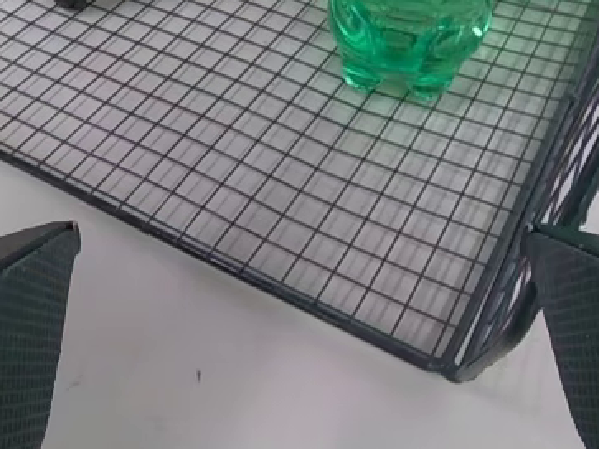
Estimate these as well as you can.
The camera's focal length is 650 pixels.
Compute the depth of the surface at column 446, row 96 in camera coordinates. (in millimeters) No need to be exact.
267 mm
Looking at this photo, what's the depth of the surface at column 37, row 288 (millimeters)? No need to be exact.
82 mm
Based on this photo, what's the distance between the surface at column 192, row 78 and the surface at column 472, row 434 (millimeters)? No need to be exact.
170 mm
